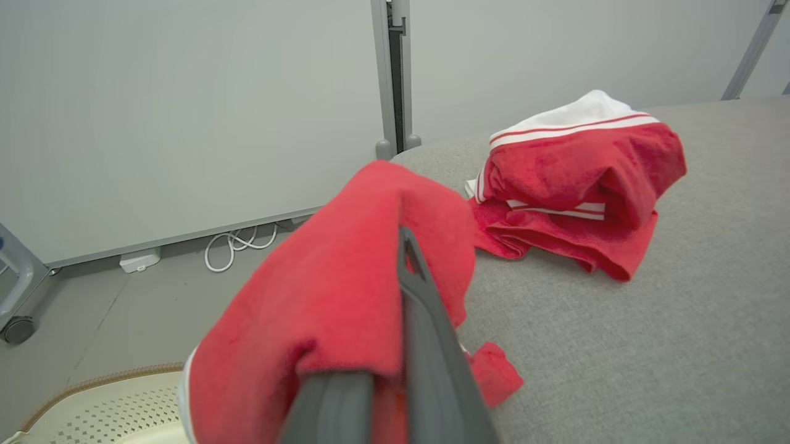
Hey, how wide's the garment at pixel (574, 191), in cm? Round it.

16 cm

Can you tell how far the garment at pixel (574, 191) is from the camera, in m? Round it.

0.22 m

